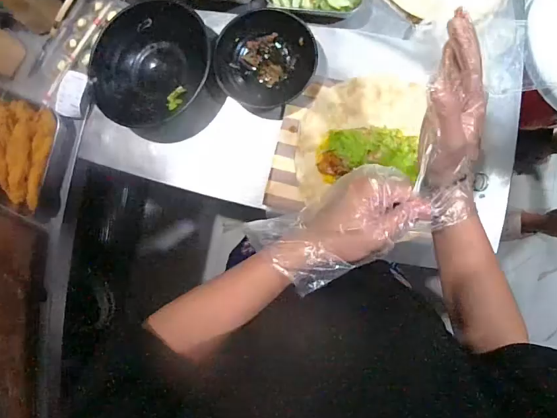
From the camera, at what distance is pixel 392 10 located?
55.8 cm

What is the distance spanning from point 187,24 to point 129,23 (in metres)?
0.101

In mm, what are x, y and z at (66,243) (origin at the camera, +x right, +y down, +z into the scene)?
(-369, 76, 642)

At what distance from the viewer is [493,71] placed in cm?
54.8

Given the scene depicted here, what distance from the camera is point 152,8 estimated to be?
1.853 feet

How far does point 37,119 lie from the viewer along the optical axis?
1.846ft

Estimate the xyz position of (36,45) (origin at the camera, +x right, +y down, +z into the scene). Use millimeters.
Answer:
(-486, -294, 647)

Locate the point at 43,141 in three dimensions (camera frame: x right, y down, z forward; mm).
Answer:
(-374, -89, 559)

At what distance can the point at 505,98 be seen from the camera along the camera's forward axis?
549 millimetres

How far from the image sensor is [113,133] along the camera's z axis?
0.617m

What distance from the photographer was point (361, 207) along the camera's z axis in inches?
13.04

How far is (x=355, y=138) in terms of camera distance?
0.525 meters

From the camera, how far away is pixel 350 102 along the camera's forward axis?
563 mm
